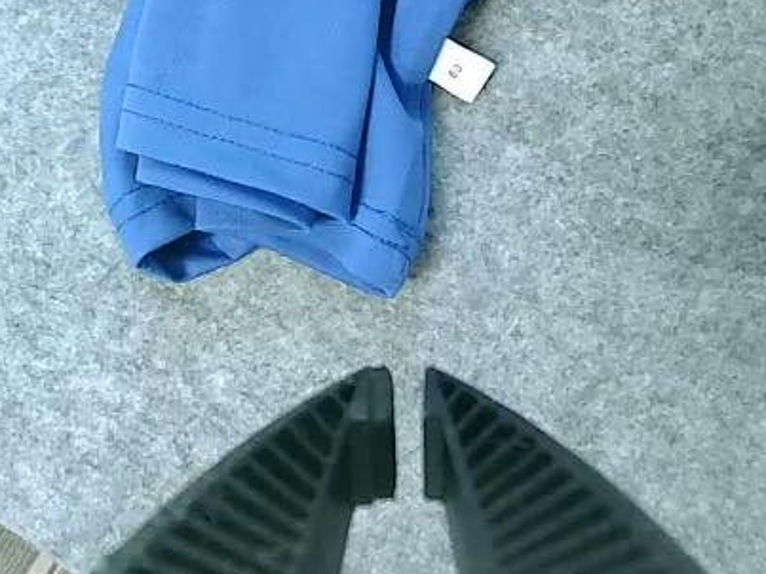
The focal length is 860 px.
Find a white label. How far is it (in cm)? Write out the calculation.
Position in the image: (460, 71)
Opposite edges: (436, 59), (484, 84)
Size in pixels = √((484 − 436)² + (84 − 59)²) = 54 px
Physical size ≈ 1.3 cm
Distance from the camera = focal length × physical size / size in pixels = 860 × 1.3 / 54 = 20.7 cm
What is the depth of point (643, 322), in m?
0.220
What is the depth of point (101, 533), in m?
0.231
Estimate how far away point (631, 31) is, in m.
0.209
